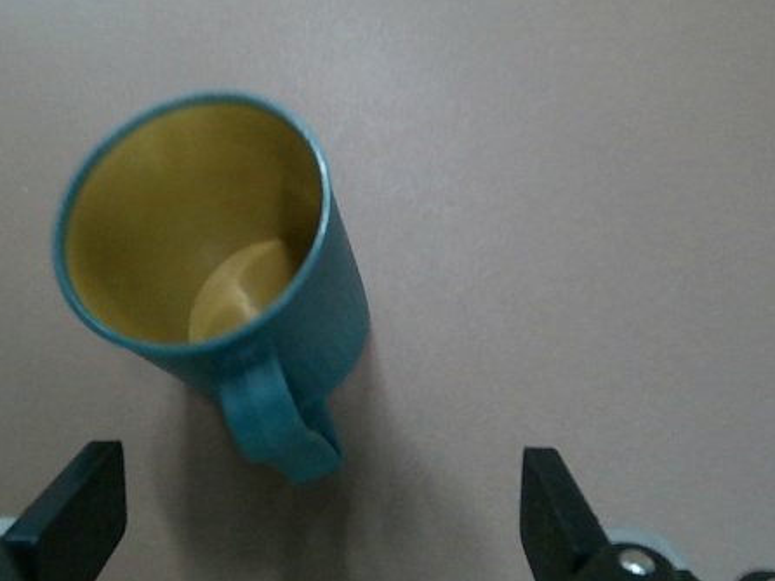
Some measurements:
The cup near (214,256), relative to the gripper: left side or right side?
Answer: left
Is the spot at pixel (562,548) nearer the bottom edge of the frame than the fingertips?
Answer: Yep
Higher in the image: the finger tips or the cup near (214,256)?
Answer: The cup near (214,256)
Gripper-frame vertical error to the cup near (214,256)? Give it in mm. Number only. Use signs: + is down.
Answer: -41
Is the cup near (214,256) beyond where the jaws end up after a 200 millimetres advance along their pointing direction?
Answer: Nope
